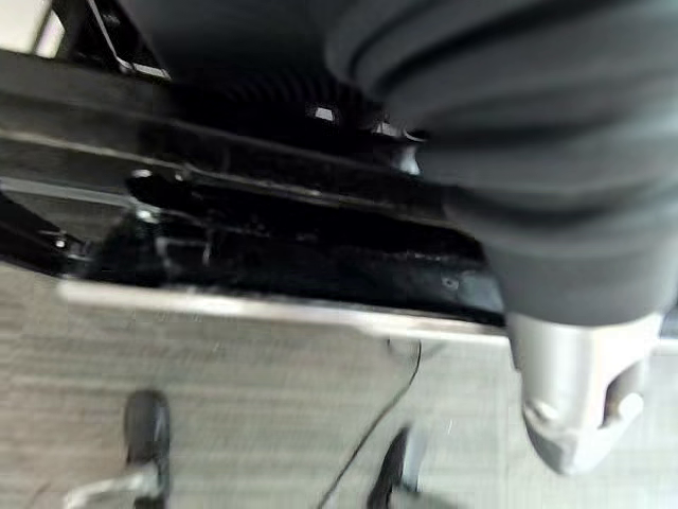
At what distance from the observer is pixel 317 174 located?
89 millimetres

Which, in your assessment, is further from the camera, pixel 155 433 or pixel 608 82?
pixel 155 433

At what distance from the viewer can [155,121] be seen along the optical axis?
0.268 ft

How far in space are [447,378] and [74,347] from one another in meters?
0.692

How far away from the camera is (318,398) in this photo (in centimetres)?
63.2

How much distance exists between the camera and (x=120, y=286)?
9.7 centimetres

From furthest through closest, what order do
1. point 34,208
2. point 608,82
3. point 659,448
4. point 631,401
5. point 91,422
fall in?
point 659,448 > point 91,422 > point 631,401 > point 34,208 > point 608,82

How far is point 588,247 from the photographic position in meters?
0.065

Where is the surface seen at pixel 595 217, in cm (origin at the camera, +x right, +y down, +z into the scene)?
(4.6, -1.0, 6.1)

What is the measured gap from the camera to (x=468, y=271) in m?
0.121

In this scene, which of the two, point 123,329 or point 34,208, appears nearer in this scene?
point 34,208

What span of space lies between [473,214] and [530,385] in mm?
80

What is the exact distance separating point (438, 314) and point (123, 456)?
0.650m

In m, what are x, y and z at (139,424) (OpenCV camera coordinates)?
(-0.338, 0.247, 0.539)

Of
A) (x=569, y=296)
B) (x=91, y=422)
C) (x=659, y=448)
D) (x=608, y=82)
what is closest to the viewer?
(x=608, y=82)

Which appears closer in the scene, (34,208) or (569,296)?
(569,296)

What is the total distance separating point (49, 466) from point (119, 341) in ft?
0.690

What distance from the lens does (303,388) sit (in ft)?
2.058

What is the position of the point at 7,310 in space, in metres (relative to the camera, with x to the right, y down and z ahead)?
(-0.553, 0.060, 0.534)

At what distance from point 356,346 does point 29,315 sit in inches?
22.09

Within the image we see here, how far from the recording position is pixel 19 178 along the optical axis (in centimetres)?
8.9

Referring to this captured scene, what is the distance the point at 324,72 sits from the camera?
9.0 centimetres

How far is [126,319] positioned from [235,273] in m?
0.595
